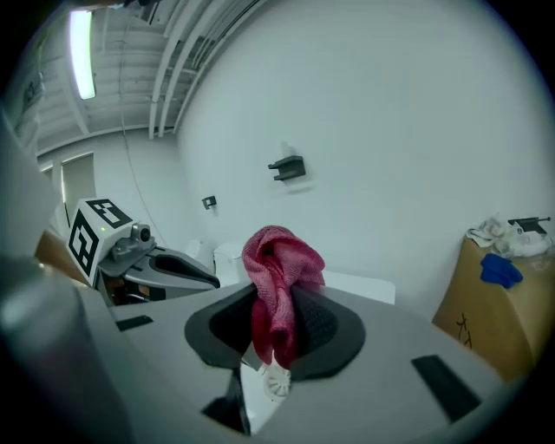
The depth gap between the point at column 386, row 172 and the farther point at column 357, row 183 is 0.3 feet.
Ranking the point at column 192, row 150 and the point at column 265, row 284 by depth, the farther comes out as the point at column 192, row 150.
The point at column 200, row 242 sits 5.3 feet from the camera.
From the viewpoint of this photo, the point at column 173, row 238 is 6.4 feet away.
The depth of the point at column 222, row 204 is 4.3 feet.
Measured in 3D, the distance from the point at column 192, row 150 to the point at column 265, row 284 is 6.9 feet.
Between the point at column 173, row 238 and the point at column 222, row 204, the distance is 5.1 feet.
